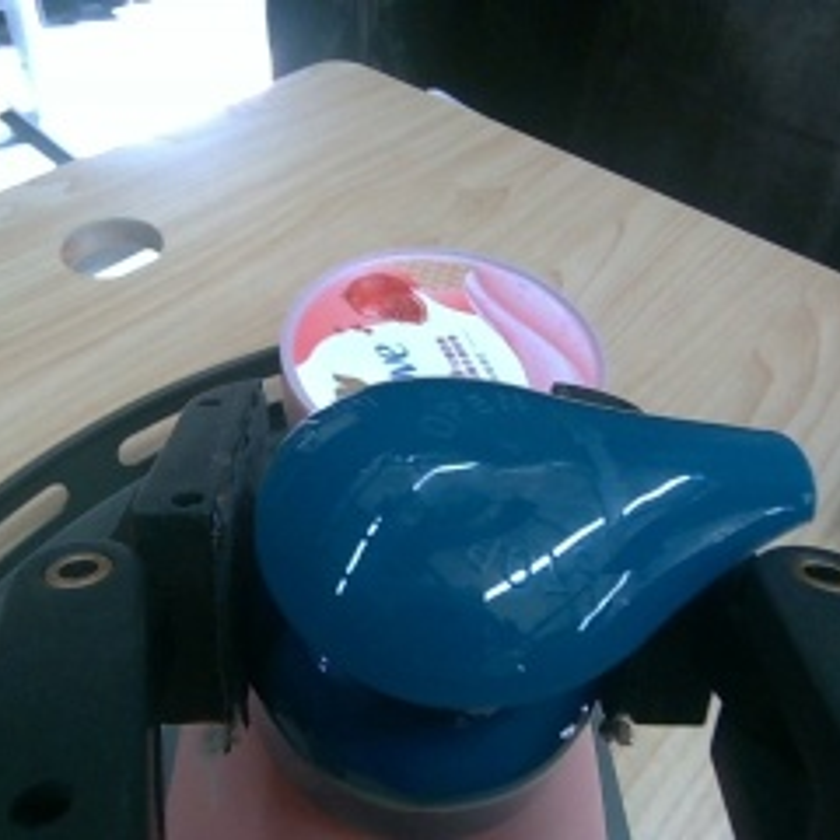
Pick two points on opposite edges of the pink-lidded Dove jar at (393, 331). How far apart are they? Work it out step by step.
Physical size ≈ 9.1 cm
Endpoints: (283, 344), (571, 310)
Size in the image = √((571 - 283)² + (344 - 310)²) = 290 px
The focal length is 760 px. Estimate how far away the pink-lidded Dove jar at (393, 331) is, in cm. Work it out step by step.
Depth = focal length × physical size / size in the image = 760 × 9.1 / 290 = 23.8 cm
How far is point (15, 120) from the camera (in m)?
1.688
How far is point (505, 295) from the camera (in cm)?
24.3
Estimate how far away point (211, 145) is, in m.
0.447
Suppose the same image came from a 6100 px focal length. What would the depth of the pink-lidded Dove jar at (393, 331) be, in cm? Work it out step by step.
Depth = focal length × physical size / size in the image = 6100 × 9.1 / 290 = 191.4 cm
